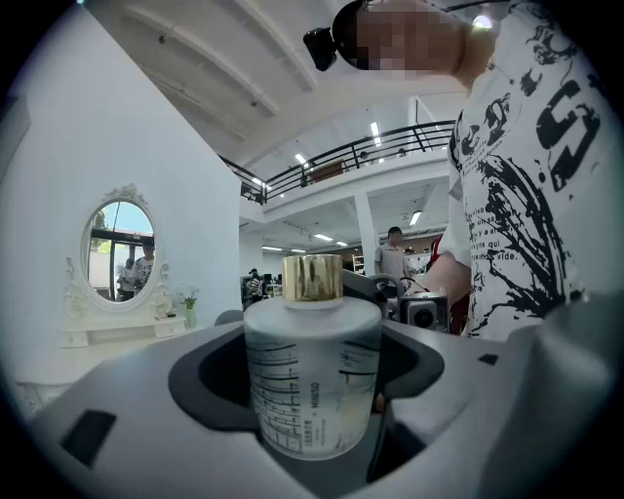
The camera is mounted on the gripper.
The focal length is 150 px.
distance camera to pixel (361, 307): 89 mm
the bottle @ (313, 375) depth: 61 mm
straight-line distance the bottle @ (313, 375) to pixel (215, 159): 1668 mm
pixel (292, 374) distance to camera: 62 mm
distance camera to pixel (215, 159): 1120 mm
